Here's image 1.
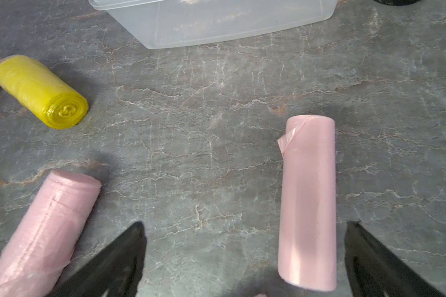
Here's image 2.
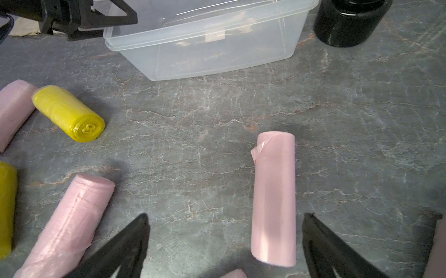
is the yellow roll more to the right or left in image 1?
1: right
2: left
2: left
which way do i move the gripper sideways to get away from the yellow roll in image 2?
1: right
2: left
1: right
